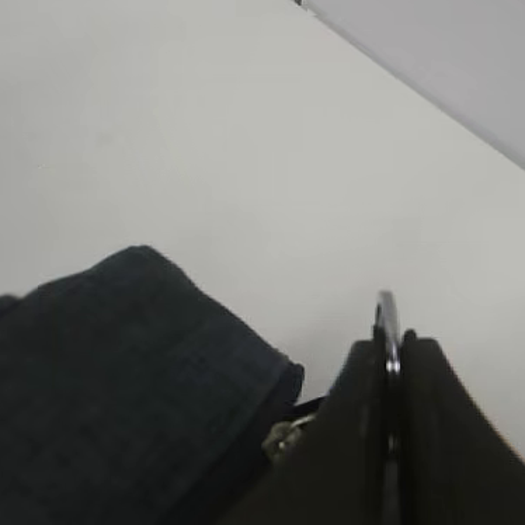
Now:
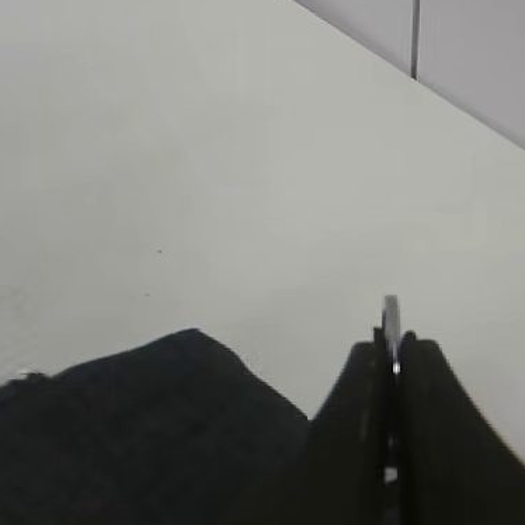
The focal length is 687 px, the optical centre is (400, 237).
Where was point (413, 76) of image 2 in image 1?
[298, 2]
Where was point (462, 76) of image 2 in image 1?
[347, 7]
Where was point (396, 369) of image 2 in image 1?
on the gripper
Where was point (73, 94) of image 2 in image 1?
out of view
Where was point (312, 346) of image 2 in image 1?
[202, 265]
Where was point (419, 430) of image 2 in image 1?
on the gripper
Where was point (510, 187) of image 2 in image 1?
[391, 120]
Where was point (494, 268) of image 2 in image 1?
[379, 196]
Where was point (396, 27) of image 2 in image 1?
out of view
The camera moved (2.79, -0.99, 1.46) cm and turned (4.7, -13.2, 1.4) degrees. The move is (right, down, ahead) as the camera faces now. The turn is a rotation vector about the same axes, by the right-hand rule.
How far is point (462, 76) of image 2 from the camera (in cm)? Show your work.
In image 1: (347, 7)
Lens distortion: small
Without the rotation = (347, 7) rotated by (-4.7, 13.2, -1.4) degrees = (501, 66)
Parallax in x = 501 - 462 = 39 px
Pixels from centre = 501 - 400 = 101 px
Depth = (focal length * move right - pixels from centre * move ahead) / parallax = (687 * 2.79 - 101 * 1.46) / 39 = (1916.73 - 147.46) / 39 = 1769.27 / 39 = 45.4 cm
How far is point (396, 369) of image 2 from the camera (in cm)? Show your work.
In image 1: it moves with the camera, so can't triangulate
Estimated depth ~ 10.3 cm
